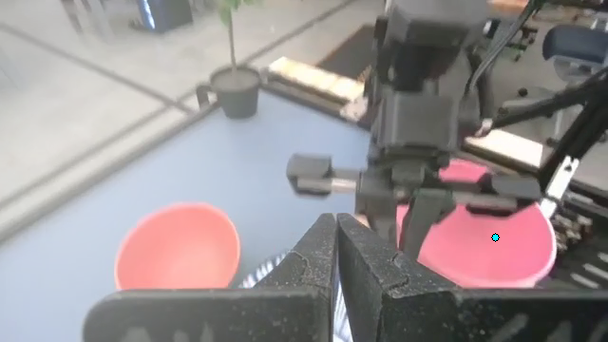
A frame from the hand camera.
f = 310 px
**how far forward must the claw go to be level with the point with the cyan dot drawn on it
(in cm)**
17.9 cm

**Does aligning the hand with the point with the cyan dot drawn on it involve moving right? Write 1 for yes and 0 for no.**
1

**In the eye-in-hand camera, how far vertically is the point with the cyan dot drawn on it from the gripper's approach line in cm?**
Down by 11.3 cm

